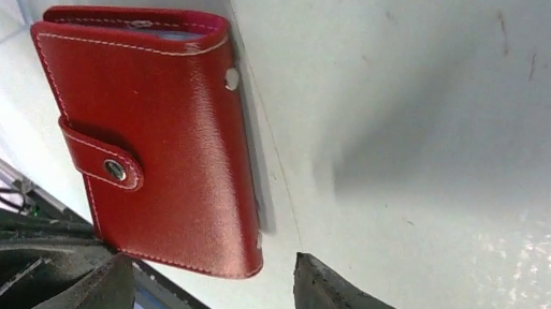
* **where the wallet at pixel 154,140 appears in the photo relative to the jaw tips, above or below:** above
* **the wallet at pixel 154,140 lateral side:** left
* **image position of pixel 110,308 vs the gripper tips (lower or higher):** lower
